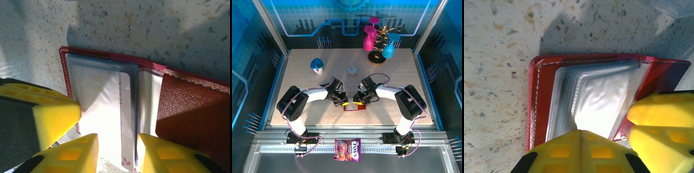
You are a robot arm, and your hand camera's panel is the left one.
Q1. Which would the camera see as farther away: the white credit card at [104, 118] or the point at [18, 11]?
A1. the point at [18, 11]

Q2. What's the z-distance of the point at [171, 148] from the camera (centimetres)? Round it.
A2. approx. 7 centimetres

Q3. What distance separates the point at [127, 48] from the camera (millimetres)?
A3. approx. 87 millimetres

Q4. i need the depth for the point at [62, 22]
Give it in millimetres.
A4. approx. 119 millimetres

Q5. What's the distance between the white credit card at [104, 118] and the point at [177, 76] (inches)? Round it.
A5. approx. 3 inches

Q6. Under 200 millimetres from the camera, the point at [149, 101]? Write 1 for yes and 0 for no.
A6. 1

